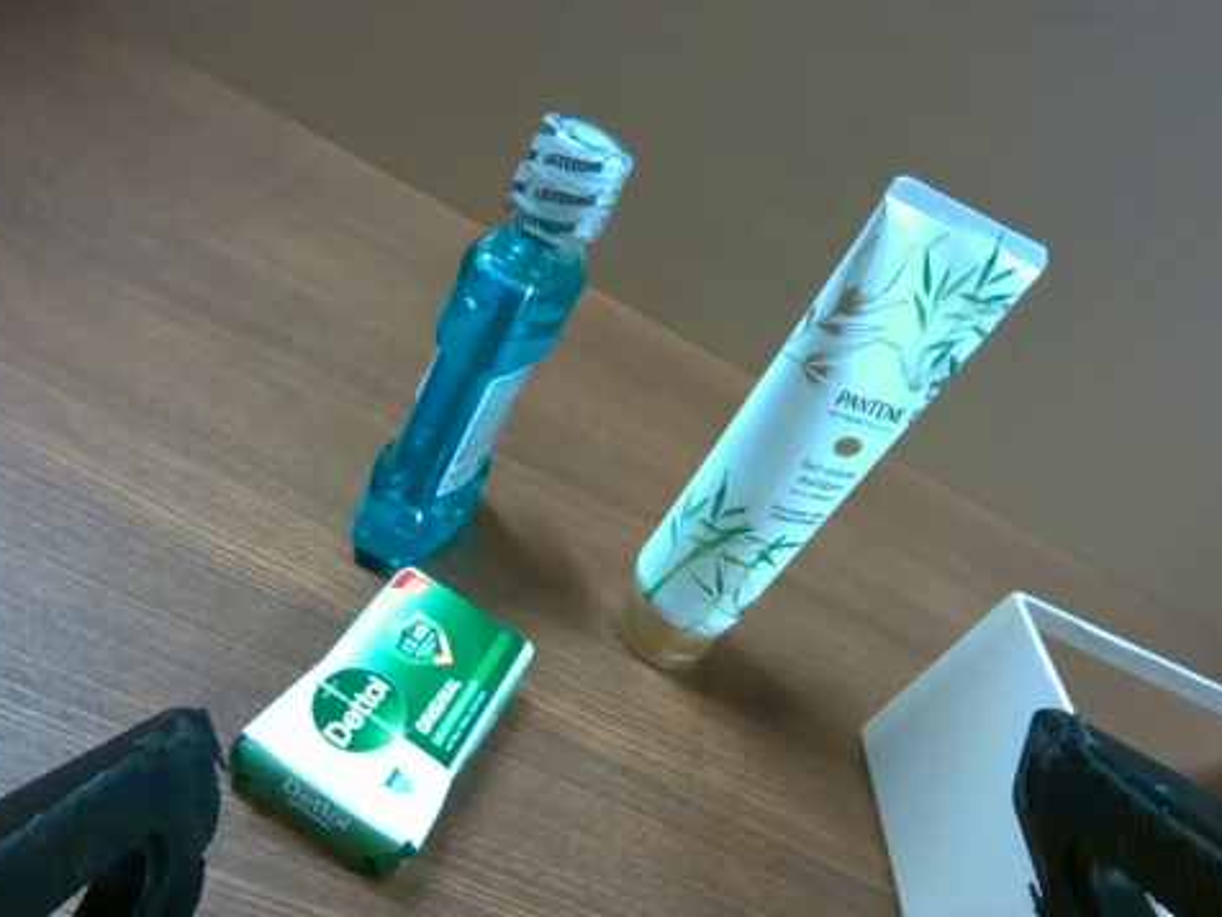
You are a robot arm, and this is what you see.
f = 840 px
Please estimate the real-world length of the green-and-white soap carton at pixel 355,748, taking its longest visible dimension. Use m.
I'd guess 0.086 meters.

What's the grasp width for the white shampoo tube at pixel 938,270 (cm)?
I'd estimate 5.0 centimeters.

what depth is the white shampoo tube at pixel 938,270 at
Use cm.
Maybe 26.5 centimeters.

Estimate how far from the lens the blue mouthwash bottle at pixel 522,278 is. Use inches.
Roughly 10.2 inches from the viewpoint.

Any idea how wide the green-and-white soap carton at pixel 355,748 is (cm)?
Probably around 5.2 centimeters.

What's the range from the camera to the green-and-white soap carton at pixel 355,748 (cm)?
That's 23.1 centimeters.

